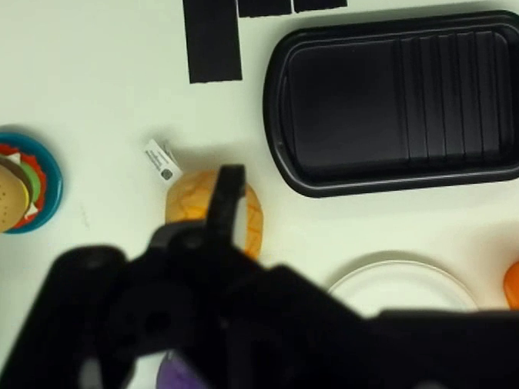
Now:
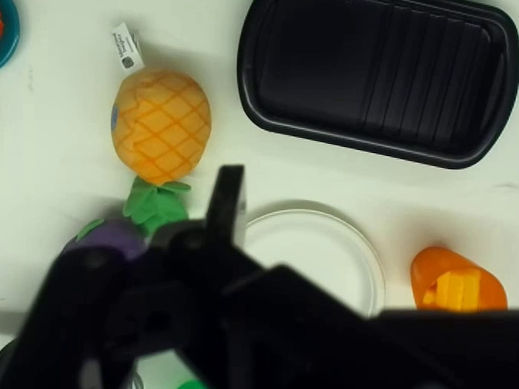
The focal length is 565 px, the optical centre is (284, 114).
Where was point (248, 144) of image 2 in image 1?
[303, 215]
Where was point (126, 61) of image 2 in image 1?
[165, 174]
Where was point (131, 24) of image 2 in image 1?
[159, 138]
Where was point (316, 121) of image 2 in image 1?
[361, 173]
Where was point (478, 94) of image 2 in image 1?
[512, 97]
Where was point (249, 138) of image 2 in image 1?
[302, 210]
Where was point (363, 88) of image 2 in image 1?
[397, 126]
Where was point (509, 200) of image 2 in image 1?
out of view
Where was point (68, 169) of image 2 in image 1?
hidden
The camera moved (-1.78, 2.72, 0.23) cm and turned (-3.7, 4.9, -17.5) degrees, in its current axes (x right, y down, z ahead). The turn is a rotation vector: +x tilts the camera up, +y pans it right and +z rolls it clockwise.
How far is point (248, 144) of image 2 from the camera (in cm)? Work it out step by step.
Match in image 1: (303, 215)
Lens distortion: small
Corrected for the turn = (303, 215) rotated by (3.7, -4.9, 17.5) degrees = (230, 172)
Parallax in y = 172 − 144 = 28 px
Pixels from centre = 172 − 114 = 58 px
Depth = (focal length × move down − pixels from centre × move ahead) ÷ parallax = (565 × 2.72 − 58 × 0.23) ÷ 28 = (1536.8 − 13.34) ÷ 28 = 1523.46 ÷ 28 = 54.4 cm
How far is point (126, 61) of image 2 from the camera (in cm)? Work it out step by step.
Match in image 1: (165, 174)
Lens distortion: small
Corrected for the turn = (165, 174) rotated by (3.7, -4.9, 17.5) degrees = (107, 92)
Parallax in y = 92 − 61 = 31 px
Pixels from centre = 92 − 114 = -22 px
Depth = (focal length × move down − pixels from centre × move ahead) ÷ parallax = (565 × 2.72 − (-22) × 0.23) ÷ 31 = (1536.8 − (-5.06)) ÷ 31 = 1541.86 ÷ 31 = 49.7 cm
